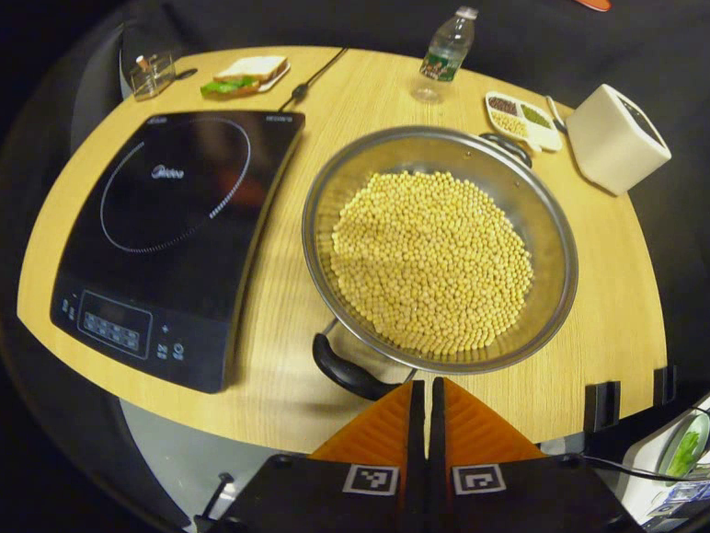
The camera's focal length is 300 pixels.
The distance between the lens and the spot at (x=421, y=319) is 249 millimetres.
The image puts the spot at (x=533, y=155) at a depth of 379 millimetres.
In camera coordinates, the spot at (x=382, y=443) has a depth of 85 millimetres.
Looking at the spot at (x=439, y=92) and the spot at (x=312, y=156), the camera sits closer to the spot at (x=312, y=156).
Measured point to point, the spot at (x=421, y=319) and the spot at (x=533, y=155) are 367 millimetres apart.
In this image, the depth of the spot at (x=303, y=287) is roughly 272 millimetres.
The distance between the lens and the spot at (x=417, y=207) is 298 millimetres.
